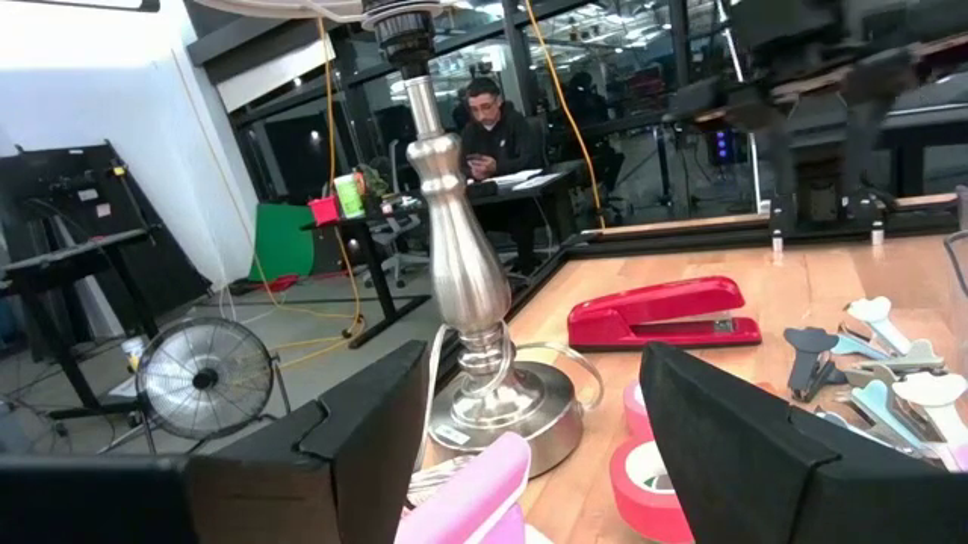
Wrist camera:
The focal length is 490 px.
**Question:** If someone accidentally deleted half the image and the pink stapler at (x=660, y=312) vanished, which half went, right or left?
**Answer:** right

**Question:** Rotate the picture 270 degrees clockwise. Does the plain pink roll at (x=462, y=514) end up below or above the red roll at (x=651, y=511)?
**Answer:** below

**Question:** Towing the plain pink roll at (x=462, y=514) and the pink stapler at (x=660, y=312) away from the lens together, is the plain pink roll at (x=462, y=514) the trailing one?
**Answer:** yes

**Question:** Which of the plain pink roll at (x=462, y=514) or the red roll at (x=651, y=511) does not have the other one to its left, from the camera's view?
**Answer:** the plain pink roll

